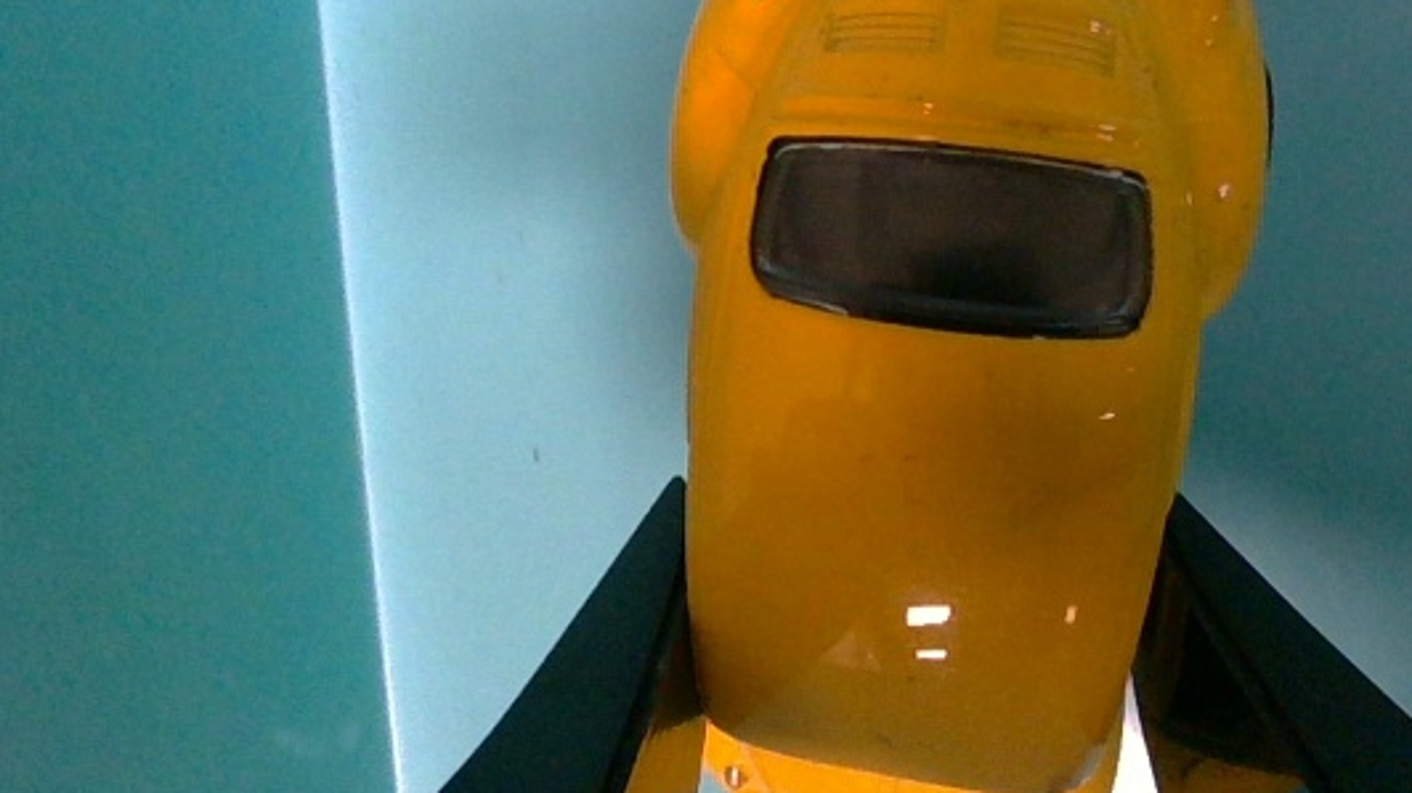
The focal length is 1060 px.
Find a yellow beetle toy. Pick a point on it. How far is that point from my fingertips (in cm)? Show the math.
Where the fingertips would meet: pixel (891, 487), depth ≈ 10.2 cm
Yellow beetle toy: pixel (938, 409), depth ≈ 7.1 cm
Forward = object depth - fingertip depth = 7.1 - 10.2 = -3.1 cm
Right of the fingertips ≈ 0.0 cm
Down from the fingertips ≈ -1.2 cm
Straight-line distance = √(forward² + right² + down²) = √((-3.1)² + 0.0² + (-1.2)²) = 3.3 cm
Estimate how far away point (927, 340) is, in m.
0.071
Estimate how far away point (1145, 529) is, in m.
0.075
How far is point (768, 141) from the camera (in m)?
0.075
